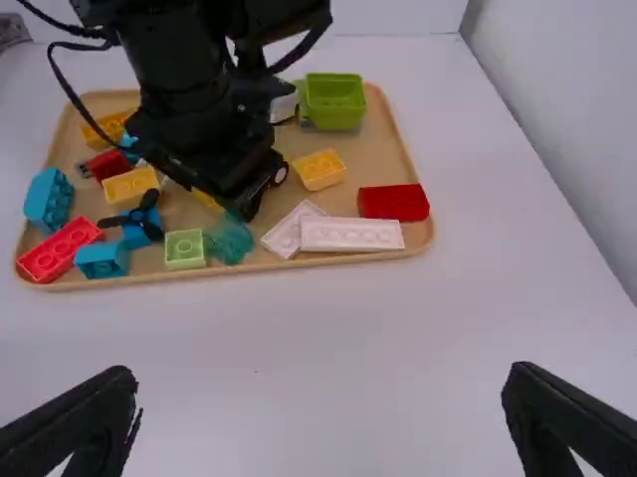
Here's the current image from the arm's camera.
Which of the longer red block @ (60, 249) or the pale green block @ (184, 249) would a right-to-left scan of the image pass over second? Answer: the longer red block
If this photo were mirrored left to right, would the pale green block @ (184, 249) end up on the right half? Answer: yes
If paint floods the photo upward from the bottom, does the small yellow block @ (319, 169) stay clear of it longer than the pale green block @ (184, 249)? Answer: yes
